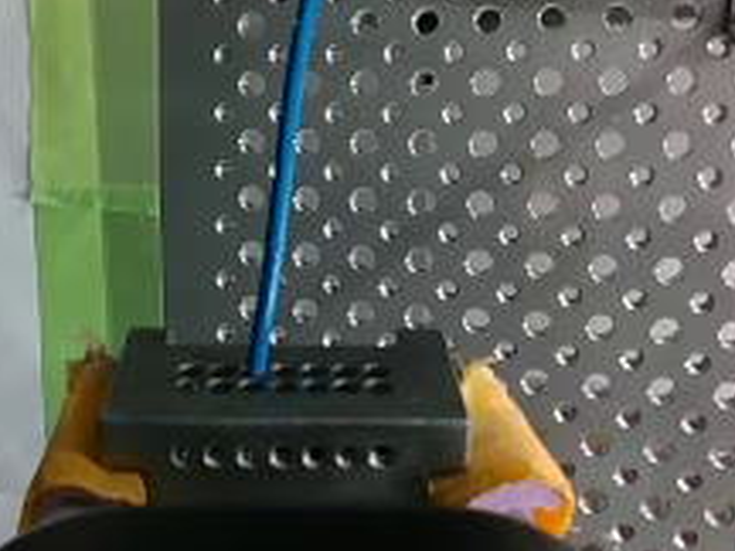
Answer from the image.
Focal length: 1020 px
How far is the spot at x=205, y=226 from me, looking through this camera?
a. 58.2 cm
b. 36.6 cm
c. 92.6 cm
b
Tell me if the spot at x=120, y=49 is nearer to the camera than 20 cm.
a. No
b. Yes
a
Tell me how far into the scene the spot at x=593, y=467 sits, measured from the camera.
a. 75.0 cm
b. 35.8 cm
b
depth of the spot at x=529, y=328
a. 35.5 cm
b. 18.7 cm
a
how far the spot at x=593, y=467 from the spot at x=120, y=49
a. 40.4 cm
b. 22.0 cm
b
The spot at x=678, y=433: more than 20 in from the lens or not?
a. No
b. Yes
a
